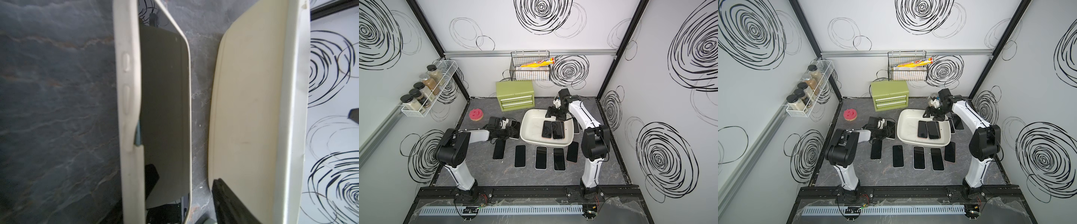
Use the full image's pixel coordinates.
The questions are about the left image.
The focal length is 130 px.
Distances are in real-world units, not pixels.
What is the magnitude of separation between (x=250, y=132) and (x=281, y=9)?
3.57 inches

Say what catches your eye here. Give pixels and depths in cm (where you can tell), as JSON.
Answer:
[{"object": "box", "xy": [248, 96], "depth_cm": 10.7}, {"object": "cream phone", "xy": [165, 96]}]

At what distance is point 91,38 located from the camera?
0.072 m

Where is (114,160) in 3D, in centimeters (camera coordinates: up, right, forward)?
(-2.9, -4.2, 8.3)

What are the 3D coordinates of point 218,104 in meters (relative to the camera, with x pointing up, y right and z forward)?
(0.009, 0.044, 0.138)

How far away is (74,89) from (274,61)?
13.1cm

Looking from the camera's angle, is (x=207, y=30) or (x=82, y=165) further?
(x=207, y=30)

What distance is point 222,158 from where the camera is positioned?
0.128 meters

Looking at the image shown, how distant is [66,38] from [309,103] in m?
0.800

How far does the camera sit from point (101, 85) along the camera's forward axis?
0.076 meters

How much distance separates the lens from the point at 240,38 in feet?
0.413

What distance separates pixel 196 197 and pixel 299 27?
0.171 meters

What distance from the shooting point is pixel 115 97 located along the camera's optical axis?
0.267 ft

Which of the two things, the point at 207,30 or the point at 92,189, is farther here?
the point at 207,30

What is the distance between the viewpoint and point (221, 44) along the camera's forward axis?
0.151 meters

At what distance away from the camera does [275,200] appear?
0.084m

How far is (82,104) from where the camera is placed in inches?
2.77

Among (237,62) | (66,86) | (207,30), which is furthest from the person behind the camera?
(207,30)
